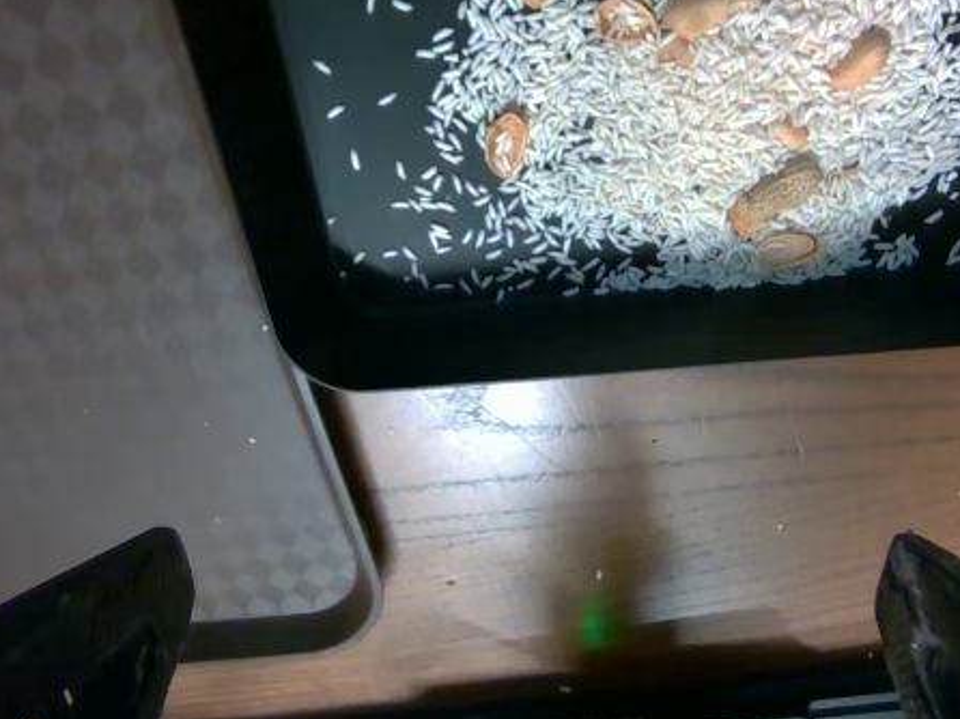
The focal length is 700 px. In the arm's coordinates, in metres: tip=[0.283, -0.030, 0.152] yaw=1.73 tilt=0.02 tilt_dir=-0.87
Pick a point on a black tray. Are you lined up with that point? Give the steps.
Black tray: at (371, 336)
Going straight down, the gripper lands at: (535, 238)
Offset right in the picture ≈ -0.058 m
Offset up in the picture ≈ -0.034 m
Picture right, in the arm's axes = (cos(yaw), sin(yaw)) = (cos(1.73), sin(1.73)) = (-0.159, 0.987)
Picture up, in the arm's axes = (-sin(yaw), cos(yaw)) = (-0.987, -0.159)
Move = offset right × picture right + offset up × picture up = -0.058 × (-0.159, 0.987) + (-0.034) × (-0.987, -0.159) = (0.043, -0.052) m
Goal = tip + move = (0.283, -0.030) + (0.043, -0.052) = (0.326, -0.082) m
Length of the move = √(0.043² + (-0.052)²) = 0.067 m
Lined up (within 0.02 m)? 0.067 ≥ 0.02, so no
